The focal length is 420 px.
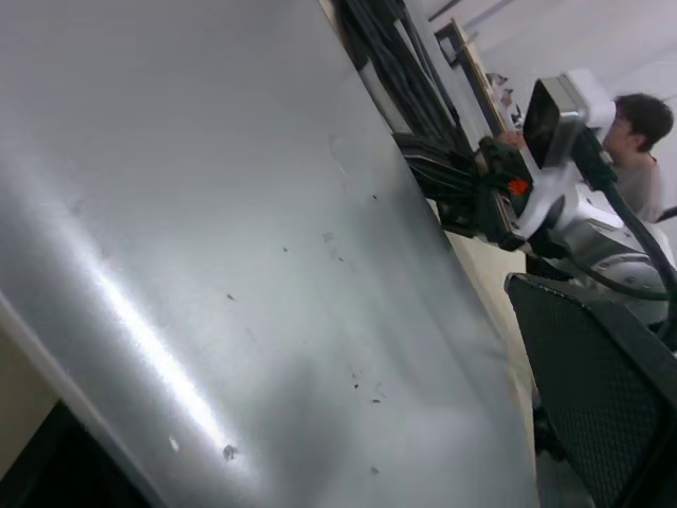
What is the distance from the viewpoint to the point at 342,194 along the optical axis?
0.184m

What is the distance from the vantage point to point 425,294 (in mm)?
218

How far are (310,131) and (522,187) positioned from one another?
15.0 cm

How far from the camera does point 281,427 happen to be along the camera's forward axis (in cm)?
10.9

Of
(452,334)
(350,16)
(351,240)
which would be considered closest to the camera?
(351,240)

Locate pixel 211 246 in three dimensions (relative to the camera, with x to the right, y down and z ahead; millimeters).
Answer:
(-33, -2, 111)

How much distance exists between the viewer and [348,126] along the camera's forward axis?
0.720 ft

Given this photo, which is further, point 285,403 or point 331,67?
point 331,67

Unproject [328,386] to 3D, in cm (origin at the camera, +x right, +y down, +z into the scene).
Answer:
(-0.3, 4.2, 12.9)

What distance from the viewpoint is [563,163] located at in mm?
249

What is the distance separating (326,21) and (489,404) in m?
0.249

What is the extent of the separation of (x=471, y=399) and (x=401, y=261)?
85 mm

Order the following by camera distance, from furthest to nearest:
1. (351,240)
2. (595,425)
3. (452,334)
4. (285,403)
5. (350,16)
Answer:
1. (350,16)
2. (452,334)
3. (351,240)
4. (285,403)
5. (595,425)

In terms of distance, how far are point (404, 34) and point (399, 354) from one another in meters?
0.298

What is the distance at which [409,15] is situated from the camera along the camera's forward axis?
1.250ft

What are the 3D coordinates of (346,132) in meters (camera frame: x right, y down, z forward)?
(0.005, -0.061, 0.214)

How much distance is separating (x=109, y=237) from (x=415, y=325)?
14.1cm

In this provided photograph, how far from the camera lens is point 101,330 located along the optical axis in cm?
8.1

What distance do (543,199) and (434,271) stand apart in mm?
88

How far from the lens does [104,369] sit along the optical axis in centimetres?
7.8

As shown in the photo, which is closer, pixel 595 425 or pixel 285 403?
pixel 595 425

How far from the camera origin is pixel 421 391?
177mm
